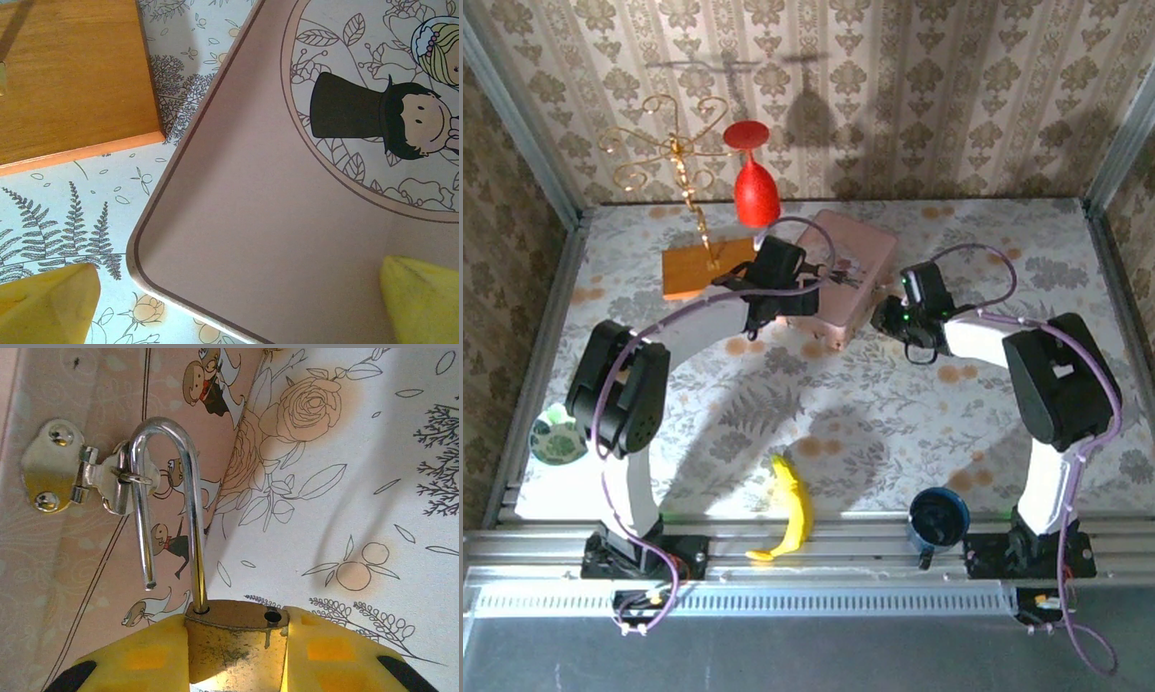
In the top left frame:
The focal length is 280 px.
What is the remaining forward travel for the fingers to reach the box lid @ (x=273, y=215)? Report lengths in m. Around 0.013 meters
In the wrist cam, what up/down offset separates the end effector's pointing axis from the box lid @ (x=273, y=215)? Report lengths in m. Up 0.015 meters
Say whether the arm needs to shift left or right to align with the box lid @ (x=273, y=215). Right
